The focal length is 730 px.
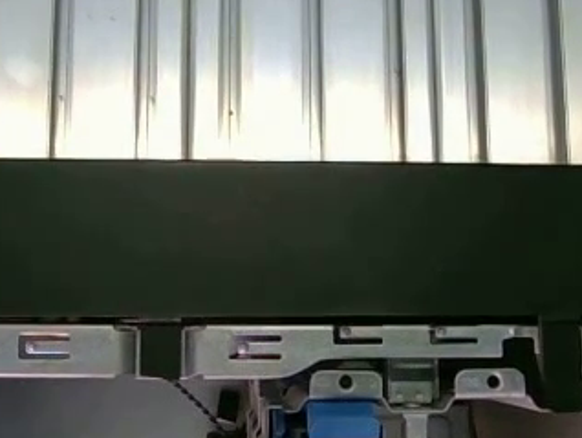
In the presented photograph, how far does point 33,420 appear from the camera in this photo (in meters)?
0.31

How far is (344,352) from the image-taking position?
163 mm

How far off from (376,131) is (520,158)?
2.82 inches

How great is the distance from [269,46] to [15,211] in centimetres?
21.9

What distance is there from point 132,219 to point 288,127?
0.649 feet

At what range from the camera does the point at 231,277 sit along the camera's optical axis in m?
0.16

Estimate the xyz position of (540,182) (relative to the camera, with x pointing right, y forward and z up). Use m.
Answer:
(0.057, 0.168, 0.008)

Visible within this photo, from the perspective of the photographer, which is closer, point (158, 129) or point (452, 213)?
point (452, 213)

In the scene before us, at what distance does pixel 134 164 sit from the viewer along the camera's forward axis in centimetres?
16.0

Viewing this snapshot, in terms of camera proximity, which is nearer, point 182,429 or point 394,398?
point 394,398

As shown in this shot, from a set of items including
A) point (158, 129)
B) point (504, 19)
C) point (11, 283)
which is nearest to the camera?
point (11, 283)

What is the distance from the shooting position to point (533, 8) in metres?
0.37

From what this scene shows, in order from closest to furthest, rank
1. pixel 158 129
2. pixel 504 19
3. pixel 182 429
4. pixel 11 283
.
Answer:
pixel 11 283
pixel 182 429
pixel 158 129
pixel 504 19

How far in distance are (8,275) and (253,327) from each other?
0.06m

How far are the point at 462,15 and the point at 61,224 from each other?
268mm

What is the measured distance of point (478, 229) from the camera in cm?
16.5

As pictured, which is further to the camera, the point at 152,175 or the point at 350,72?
the point at 350,72

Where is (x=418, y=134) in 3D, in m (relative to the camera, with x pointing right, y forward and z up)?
(0.061, 0.353, 0.040)

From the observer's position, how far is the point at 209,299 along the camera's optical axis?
0.516 feet

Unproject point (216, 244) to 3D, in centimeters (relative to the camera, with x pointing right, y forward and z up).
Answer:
(-1.6, 15.9, -0.6)

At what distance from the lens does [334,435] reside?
0.17m

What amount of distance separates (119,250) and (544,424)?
0.459ft

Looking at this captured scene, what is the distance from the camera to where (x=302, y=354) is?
162 millimetres
